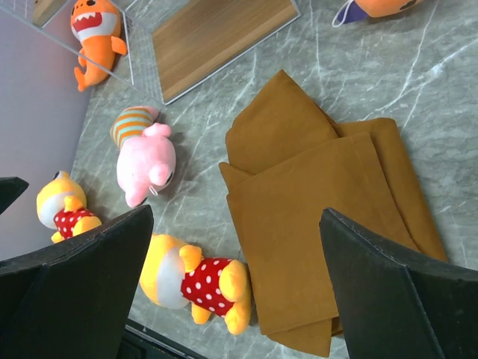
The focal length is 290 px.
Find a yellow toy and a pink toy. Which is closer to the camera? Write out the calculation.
Yellow toy: at (62, 211), depth ~ 57.7 cm
Pink toy: at (146, 158), depth ~ 47.3 cm
Comparison: 47.3 < 57.7
Answer: pink toy
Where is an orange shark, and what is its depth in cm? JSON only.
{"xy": [95, 22], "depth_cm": 64.9}
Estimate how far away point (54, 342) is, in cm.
7.7
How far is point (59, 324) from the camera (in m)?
0.077
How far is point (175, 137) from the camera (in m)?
0.556
